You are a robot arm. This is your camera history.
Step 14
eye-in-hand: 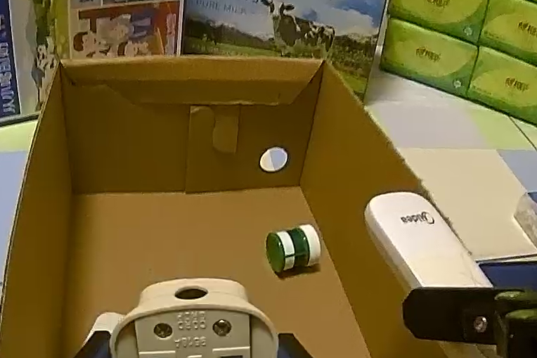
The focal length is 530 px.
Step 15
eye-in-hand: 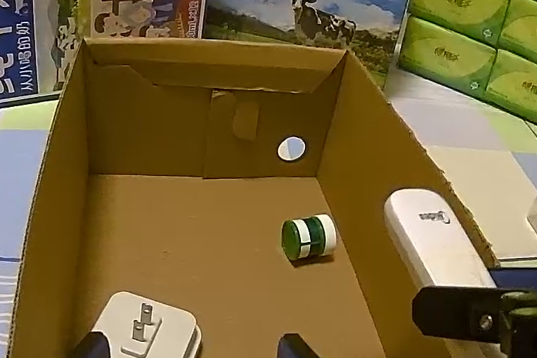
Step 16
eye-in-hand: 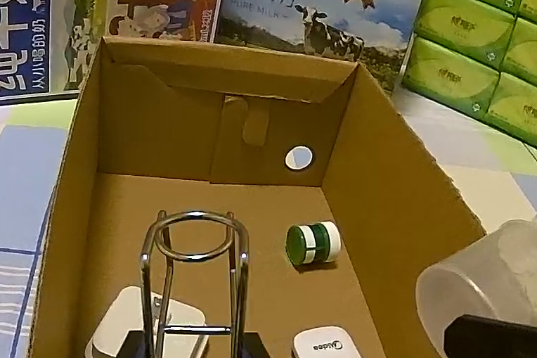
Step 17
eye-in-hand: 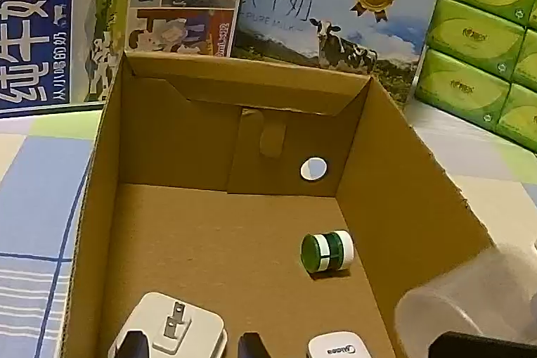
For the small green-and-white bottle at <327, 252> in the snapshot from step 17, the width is 4.3 cm.
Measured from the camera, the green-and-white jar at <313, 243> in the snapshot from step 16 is 38.0 cm away.
